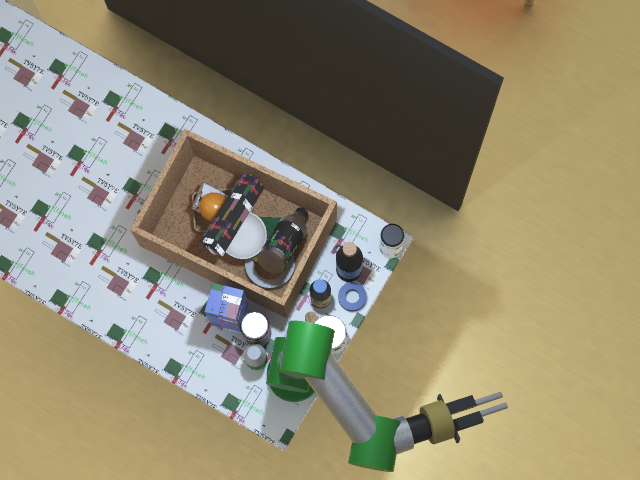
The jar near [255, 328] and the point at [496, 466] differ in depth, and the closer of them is the jar near [255, 328].
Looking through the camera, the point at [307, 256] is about 3.3 metres away.
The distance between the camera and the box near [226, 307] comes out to 3.3 metres.
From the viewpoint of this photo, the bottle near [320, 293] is 3.3 metres away.
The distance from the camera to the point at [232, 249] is 3.4 metres.
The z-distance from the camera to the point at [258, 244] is 3.4 metres.
